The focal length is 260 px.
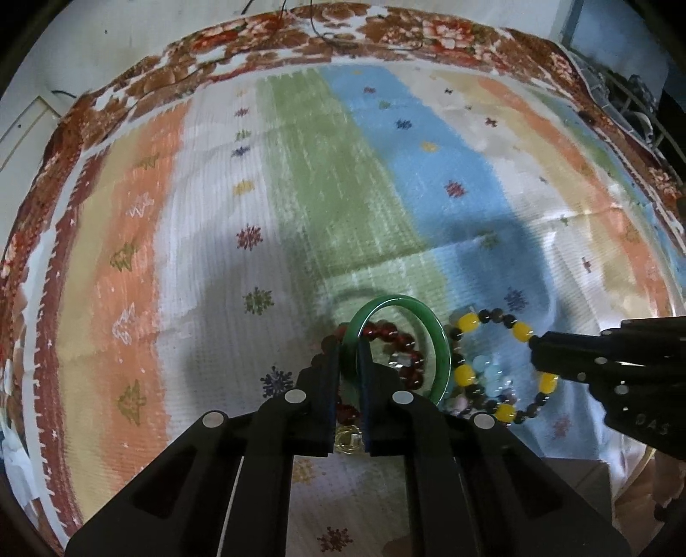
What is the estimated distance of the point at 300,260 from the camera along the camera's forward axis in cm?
19.2

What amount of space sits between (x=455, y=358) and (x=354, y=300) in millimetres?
81

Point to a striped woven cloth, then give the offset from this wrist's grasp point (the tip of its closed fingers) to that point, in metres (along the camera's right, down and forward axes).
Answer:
(326, 180), offset (-0.019, -0.127, 0.095)

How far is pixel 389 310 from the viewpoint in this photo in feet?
0.59

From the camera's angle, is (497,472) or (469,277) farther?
(469,277)

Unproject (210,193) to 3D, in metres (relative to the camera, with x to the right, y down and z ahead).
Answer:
(-0.132, -0.086, 0.219)

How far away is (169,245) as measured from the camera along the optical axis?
194mm

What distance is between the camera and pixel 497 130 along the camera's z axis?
28.0 centimetres

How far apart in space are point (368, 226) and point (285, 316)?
9.6 centimetres

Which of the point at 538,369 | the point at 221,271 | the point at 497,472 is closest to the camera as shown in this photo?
the point at 497,472

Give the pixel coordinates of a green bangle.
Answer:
(440,343)

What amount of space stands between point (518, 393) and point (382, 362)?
110mm

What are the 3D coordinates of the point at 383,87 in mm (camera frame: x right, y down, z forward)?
(55, -298, 319)

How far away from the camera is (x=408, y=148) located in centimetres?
24.8

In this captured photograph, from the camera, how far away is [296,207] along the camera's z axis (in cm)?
21.2

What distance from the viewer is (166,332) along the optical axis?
0.535 ft

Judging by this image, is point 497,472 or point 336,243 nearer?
point 497,472

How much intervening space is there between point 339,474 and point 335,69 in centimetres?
53.8

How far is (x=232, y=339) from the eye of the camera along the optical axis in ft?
0.54
